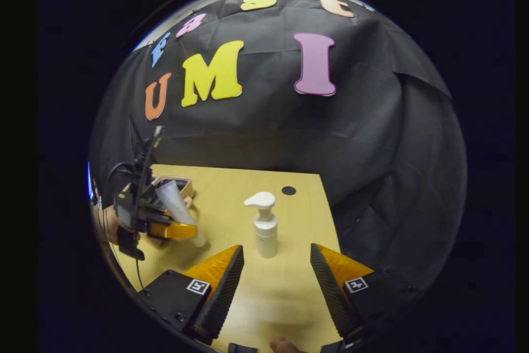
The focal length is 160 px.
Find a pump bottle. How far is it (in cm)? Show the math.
Pixel: (265, 233)
Edges: (254, 228), (278, 221)
Apparent size = sqrt((278 - 254)^2 + (228 - 221)^2) = 25 px
Real size: about 4.6 cm
Depth = focal length * real size / apparent size = 160 * 4.6 / 25 = 29.4 cm
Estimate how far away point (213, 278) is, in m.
0.087
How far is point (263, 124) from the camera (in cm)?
63.6
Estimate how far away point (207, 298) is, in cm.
6.5
